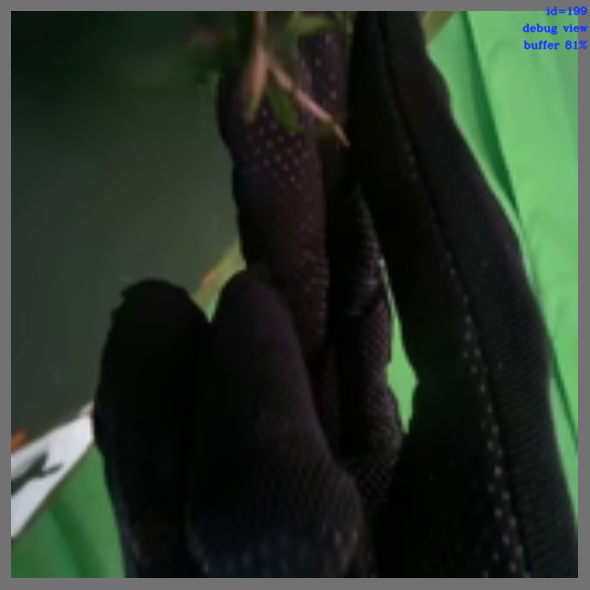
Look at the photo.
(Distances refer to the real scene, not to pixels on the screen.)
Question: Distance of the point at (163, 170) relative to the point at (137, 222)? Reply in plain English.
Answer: My estimate is 2.6 centimeters.

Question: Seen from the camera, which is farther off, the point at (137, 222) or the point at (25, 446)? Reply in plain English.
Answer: The point at (25, 446) is the more distant one.

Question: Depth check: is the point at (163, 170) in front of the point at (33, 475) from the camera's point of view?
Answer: yes

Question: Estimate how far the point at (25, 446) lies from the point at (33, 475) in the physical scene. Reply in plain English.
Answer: Looks like 5.3 centimeters.

